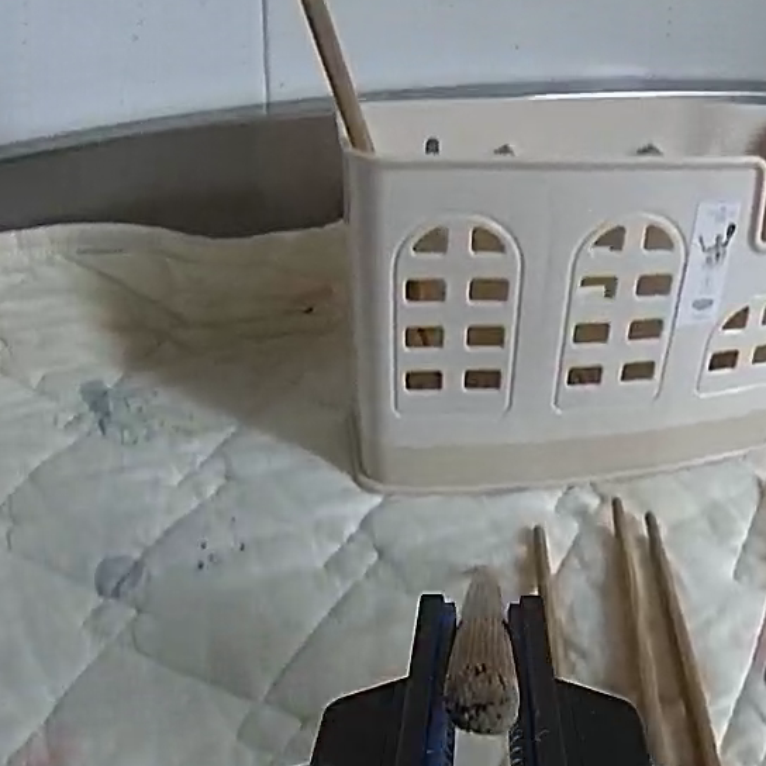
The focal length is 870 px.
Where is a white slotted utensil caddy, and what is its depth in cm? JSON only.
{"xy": [585, 289], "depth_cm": 30.8}
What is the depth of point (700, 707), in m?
0.263
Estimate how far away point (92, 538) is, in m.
0.312
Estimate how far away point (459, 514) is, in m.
0.339
